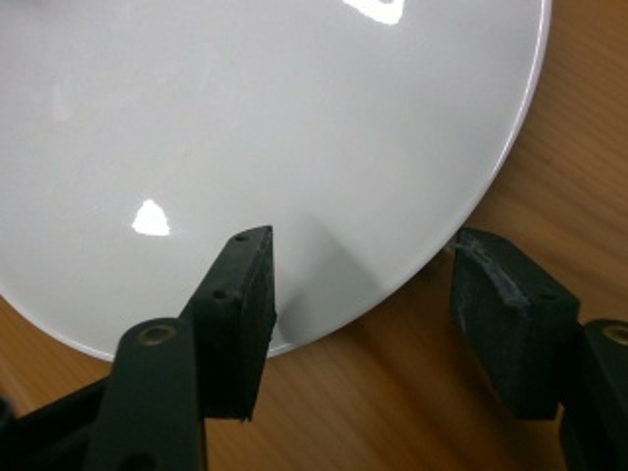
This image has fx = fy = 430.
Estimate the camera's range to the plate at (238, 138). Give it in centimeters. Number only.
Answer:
13.4
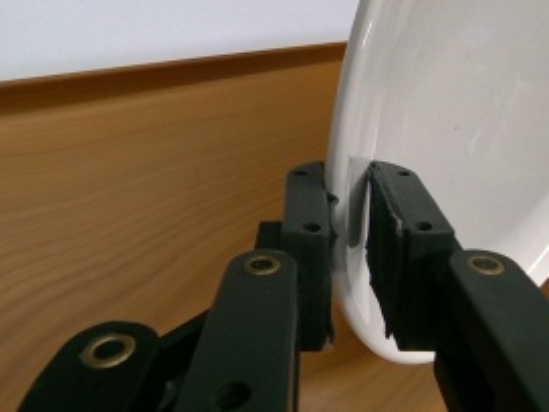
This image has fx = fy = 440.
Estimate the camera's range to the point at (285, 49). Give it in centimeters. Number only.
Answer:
26.5
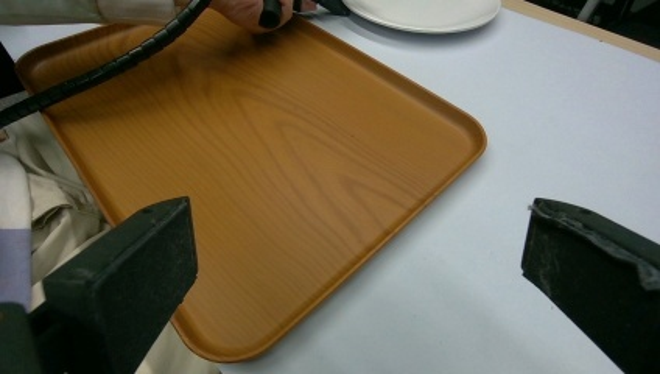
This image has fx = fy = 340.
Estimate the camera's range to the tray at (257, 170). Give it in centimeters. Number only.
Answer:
25.8
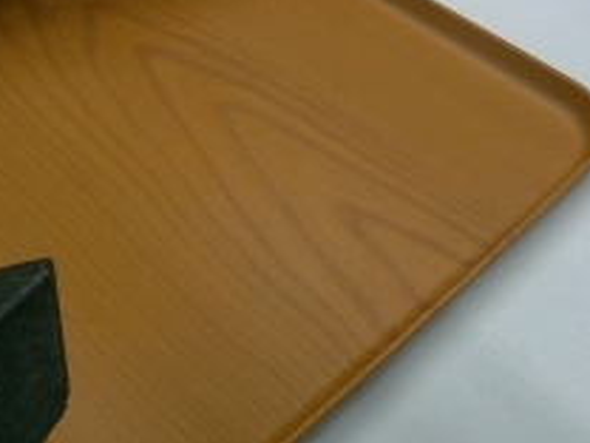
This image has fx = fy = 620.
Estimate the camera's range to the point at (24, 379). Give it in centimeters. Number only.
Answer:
7.9
